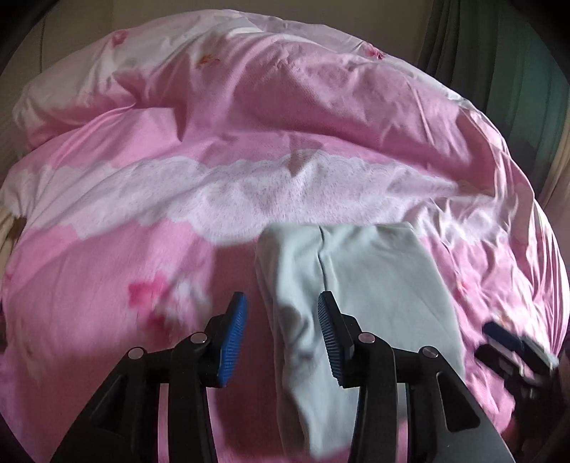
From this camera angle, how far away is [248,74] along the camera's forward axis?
257mm

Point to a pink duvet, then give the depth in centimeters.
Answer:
[143,249], 15.4 centimeters

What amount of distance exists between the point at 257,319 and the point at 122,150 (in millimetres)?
286

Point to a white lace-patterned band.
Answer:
(249, 185)

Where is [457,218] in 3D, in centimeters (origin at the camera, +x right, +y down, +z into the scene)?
(28.7, -4.0, 27.3)

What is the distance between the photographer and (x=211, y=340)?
77 millimetres

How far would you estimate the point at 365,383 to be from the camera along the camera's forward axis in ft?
0.178

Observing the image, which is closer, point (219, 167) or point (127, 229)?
point (127, 229)

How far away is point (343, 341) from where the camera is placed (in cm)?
7.7

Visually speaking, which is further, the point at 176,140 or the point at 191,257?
the point at 176,140

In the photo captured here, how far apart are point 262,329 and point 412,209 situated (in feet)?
0.825

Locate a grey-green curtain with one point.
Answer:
(499,53)

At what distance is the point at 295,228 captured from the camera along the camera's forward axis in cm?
17.3

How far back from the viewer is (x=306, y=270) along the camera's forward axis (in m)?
0.159

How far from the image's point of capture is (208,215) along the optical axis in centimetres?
20.2

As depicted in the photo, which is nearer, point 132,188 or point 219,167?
point 132,188

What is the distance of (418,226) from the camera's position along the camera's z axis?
24.7 cm

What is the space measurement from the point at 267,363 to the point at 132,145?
31.8 cm

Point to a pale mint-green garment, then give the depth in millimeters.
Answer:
[374, 285], 159 millimeters

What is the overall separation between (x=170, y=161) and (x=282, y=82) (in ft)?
0.636

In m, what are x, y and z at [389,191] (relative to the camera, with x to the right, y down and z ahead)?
(0.145, -0.070, 0.268)
